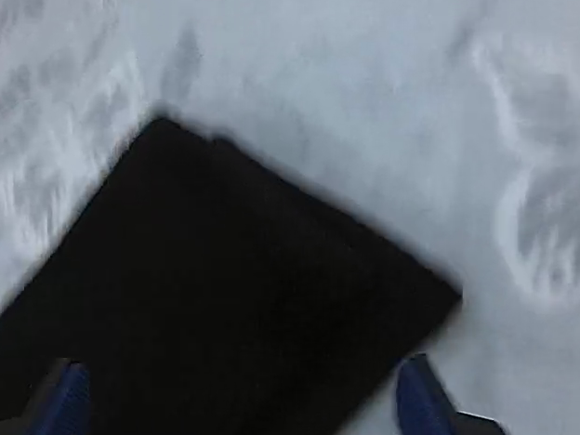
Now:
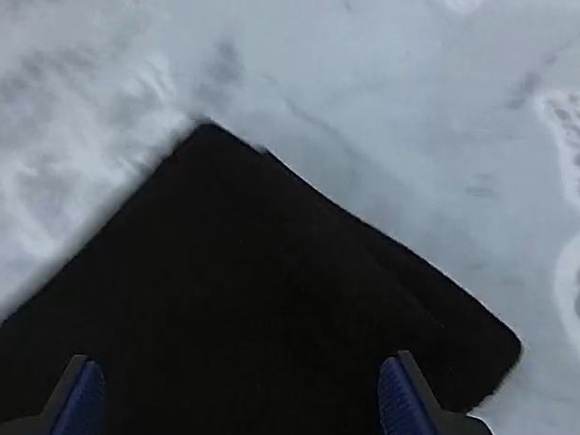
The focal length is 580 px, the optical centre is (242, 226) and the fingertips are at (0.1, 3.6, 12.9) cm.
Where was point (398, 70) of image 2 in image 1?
[342, 38]
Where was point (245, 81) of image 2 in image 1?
[204, 68]
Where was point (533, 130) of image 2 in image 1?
[471, 78]
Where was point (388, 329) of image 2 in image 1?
[335, 283]
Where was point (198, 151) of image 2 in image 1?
[152, 147]
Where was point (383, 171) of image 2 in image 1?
[331, 136]
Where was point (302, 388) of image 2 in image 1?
[259, 348]
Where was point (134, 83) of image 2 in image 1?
[107, 83]
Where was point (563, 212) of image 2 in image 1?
[503, 153]
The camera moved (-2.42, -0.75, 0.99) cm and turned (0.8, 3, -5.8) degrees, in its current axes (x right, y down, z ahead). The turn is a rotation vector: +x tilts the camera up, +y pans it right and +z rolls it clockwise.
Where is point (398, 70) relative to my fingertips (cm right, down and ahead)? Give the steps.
Match in image 1: (342, 38)
Lens distortion: small
Without the rotation = (342, 38) rotated by (-0.8, -3, 5.8) degrees = (328, 58)
Disparity in x = 328 − 398 = -70 px
Pixels from centre = 328 − 242 = 86 px
Depth = (focal length × move right − pixels from centre × move ahead) ÷ disparity = (580 × (-2.42) − 86 × 0.99) ÷ (-70) = (-1403.6 − 85.14) ÷ (-70) = -1488.74 ÷ (-70) = 21.3 cm
Right of the camera ≈ 6.0 cm
Down from the camera ≈ -6.0 cm
From the fingertips = (right, down, depth) − fingertips = (6.0, -6.0, 21.3) − (0.1, 3.6, 12.9) = (5.9, -9.6, 8.4) cm
Is that point where the fingertips would close? no
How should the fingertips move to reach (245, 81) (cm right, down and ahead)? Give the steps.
Match in image 1: (204, 68)
Lens distortion: small
Without the rotation = (204, 68) rotated by (-0.8, -3, 5.8) degrees = (189, 71)
Disparity in x = 189 − 245 = -56 px
Pixels from centre = 189 − 242 = -53 px
Depth = (focal length × move right − pixels from centre × move ahead) ÷ disparity = (580 × (-2.42) − (-53) × 0.99) ÷ (-56) = (-1403.6 − (-52.47)) ÷ (-56) = -1351.13 ÷ (-56) = 24.1 cm
Right of the camera ≈ 0.1 cm
Down from the camera ≈ -6.2 cm
From the fingertips = (right, down, depth) − fingertips = (0.1, -6.2, 24.1) − (0.1, 3.6, 12.9) = (0.0, -9.8, 11.2) cm
Is that point where the fingertips would close? no
